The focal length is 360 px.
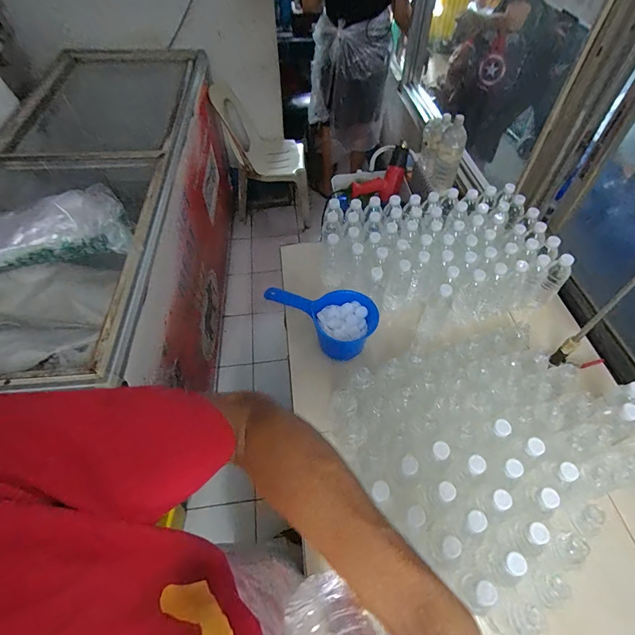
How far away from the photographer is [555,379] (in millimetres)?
681

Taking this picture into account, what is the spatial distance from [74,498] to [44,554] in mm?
30

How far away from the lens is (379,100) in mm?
2095

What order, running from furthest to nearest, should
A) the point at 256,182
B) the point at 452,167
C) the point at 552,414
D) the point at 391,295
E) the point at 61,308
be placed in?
the point at 256,182
the point at 452,167
the point at 61,308
the point at 391,295
the point at 552,414

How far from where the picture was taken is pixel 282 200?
243.1cm

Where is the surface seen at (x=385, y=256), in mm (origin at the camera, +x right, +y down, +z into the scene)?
(170, -151, 895)

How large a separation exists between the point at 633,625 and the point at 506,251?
0.778 m

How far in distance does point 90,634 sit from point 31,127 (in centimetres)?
201.1

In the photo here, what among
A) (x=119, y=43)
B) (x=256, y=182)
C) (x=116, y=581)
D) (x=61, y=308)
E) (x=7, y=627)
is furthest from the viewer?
(x=256, y=182)

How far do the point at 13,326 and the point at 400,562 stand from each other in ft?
4.289

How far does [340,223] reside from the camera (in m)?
0.972

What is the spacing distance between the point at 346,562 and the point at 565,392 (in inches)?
23.51

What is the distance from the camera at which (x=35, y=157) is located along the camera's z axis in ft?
4.356

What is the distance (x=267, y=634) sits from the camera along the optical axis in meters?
0.395

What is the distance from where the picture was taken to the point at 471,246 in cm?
88.4

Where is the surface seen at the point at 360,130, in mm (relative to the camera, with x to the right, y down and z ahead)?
(268, -1153, 2211)

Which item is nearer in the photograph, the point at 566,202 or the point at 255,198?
the point at 566,202

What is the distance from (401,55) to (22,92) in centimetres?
198.0

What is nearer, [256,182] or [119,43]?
[119,43]

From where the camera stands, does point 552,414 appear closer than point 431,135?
Yes

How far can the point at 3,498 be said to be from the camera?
0.611 ft

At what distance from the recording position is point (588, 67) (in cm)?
82.6

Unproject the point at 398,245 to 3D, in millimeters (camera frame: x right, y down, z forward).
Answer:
(204, -179, 893)
